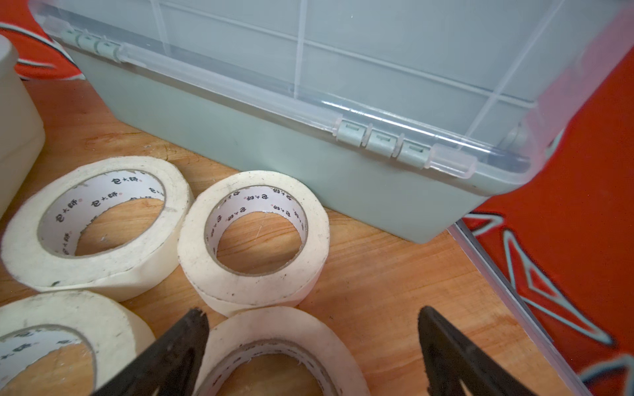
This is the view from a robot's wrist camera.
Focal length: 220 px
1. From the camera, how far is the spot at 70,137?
26.6 cm, roughly.
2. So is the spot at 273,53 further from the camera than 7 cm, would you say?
yep
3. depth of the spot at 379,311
Looks like 18.4 cm.
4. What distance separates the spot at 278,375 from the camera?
The depth is 15.1 cm.
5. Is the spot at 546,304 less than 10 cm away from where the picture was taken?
nope
